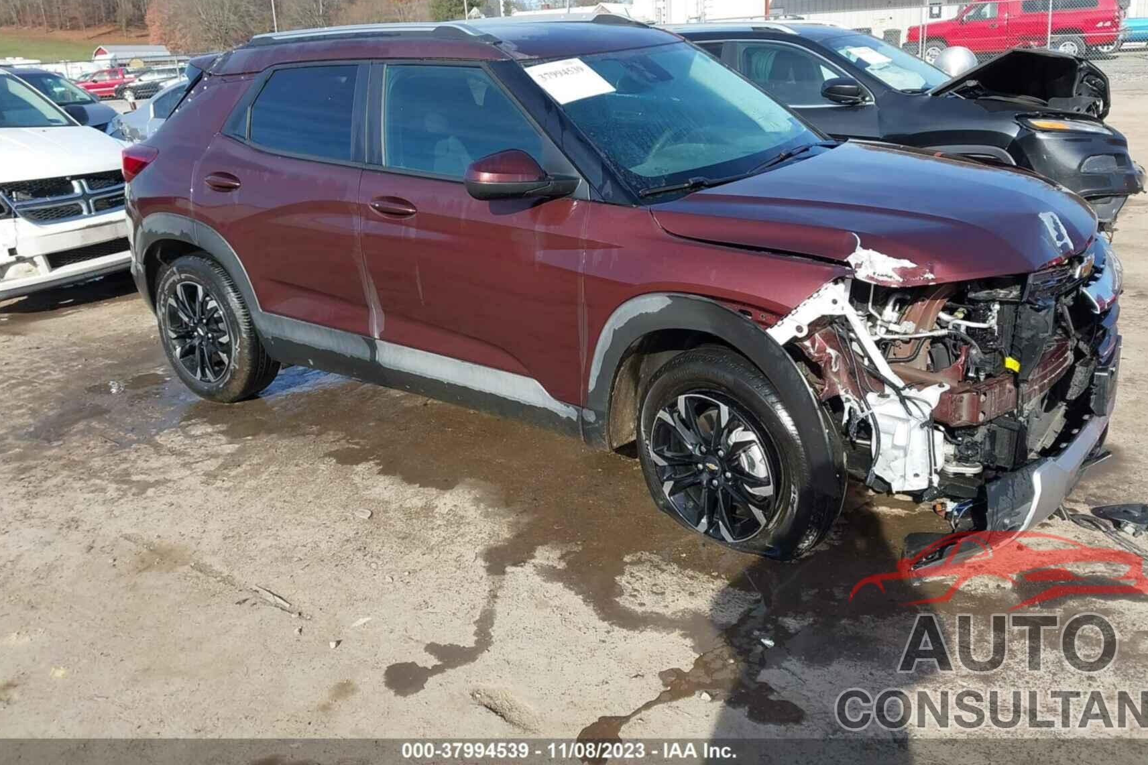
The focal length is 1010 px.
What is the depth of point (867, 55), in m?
7.672
